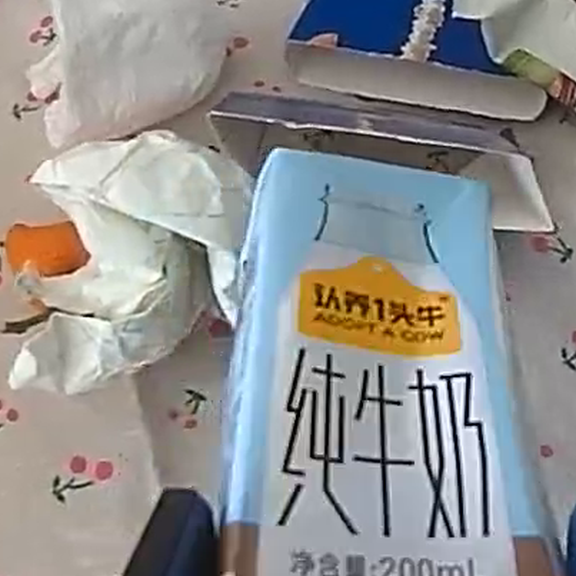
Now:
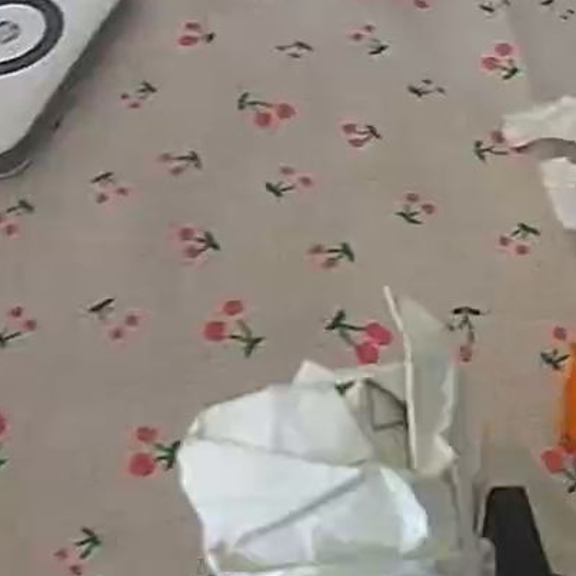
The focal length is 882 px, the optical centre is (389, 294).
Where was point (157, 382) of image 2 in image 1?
out of view
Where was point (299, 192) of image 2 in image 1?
out of view
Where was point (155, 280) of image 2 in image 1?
out of view
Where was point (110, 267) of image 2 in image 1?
out of view
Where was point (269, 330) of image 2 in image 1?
out of view
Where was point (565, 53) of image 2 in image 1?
hidden
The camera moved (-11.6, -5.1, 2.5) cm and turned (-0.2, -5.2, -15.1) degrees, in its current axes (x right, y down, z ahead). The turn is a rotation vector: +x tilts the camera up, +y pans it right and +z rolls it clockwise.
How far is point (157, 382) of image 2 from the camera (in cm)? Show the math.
Same point in image 1: out of view, so can't triangulate
Depth ≈ 22.6 cm
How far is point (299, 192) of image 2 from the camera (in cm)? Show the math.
Same point in image 1: out of view, so can't triangulate
Depth ≈ 26.5 cm
